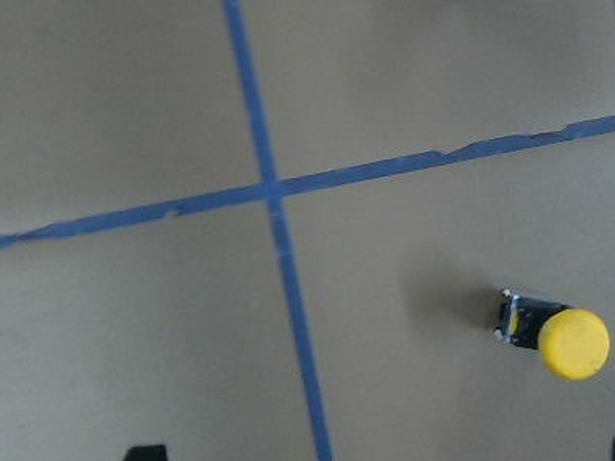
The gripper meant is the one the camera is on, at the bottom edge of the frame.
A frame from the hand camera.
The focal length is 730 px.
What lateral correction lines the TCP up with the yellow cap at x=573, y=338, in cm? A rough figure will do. Right by 11 centimetres.
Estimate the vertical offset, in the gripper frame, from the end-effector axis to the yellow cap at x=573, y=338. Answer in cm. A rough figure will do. Down by 4 centimetres.
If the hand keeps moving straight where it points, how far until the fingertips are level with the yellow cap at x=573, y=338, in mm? 210 millimetres.
